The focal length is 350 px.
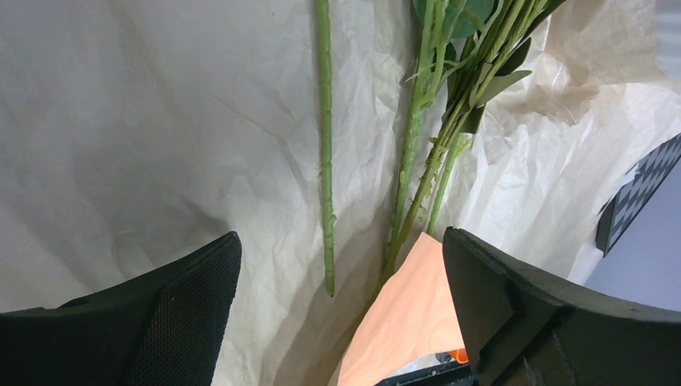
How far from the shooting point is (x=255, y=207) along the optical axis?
16.8 centimetres

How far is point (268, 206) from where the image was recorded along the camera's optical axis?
0.172 metres

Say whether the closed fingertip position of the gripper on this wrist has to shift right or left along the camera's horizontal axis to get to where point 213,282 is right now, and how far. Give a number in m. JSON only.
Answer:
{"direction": "left", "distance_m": 0.044}

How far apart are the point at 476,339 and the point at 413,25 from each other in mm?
145

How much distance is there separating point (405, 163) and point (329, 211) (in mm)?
53

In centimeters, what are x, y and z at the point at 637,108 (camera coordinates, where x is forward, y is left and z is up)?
(30.7, -26.1, 7.6)

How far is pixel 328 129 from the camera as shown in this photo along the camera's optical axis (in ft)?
0.566

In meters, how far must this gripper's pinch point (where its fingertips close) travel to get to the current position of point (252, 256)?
0.058

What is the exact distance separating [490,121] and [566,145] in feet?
0.311

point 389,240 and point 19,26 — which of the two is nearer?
point 19,26

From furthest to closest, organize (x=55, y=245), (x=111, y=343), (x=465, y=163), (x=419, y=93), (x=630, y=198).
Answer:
(x=630, y=198), (x=465, y=163), (x=419, y=93), (x=55, y=245), (x=111, y=343)

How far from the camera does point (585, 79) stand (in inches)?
10.49

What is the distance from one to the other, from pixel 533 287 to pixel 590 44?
22.0cm

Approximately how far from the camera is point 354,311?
0.843 feet

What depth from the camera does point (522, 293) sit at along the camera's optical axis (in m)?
0.084

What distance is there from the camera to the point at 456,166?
0.781 feet

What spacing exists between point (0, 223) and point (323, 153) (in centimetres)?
12.4

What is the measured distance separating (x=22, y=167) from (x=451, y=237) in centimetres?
15.1

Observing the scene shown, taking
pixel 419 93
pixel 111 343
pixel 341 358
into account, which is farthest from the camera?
pixel 341 358

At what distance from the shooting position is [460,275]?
12.8 centimetres

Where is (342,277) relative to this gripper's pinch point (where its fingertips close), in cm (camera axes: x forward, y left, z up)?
(8.2, 0.3, -3.7)

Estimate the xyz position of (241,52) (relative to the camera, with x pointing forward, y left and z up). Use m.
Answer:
(0.135, 0.041, 0.055)

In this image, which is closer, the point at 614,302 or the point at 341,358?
the point at 614,302

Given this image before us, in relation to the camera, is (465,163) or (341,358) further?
(341,358)

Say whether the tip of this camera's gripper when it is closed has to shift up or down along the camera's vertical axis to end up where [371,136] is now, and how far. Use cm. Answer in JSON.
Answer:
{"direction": "up", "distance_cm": 5.0}

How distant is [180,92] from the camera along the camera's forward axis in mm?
128

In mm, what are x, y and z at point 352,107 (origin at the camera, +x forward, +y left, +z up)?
(176, -3, 43)
